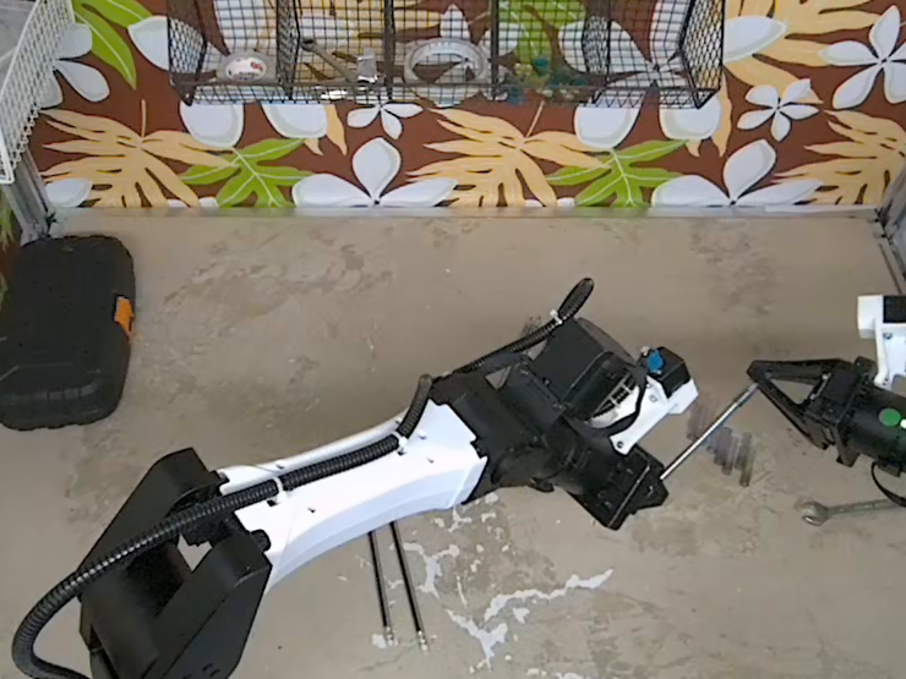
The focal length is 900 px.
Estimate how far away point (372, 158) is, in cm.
120.8
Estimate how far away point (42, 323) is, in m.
1.05
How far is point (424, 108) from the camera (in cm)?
114.1
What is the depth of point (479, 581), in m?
0.91
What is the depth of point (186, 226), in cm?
124.3
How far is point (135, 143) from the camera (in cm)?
118.8
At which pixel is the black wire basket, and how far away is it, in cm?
(578, 7), 99.2 cm
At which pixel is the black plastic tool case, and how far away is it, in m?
(61, 339), 1.016 m
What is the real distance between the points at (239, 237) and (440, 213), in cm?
27.8
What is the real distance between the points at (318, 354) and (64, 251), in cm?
33.8
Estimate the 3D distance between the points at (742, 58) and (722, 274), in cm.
27.2
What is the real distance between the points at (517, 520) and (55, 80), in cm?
76.2
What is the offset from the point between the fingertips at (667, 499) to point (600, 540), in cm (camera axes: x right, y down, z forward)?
-3.4, 7.1, 13.3
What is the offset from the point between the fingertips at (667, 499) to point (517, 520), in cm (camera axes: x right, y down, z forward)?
-11.9, 5.5, 14.9
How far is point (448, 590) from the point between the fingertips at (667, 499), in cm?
24.6
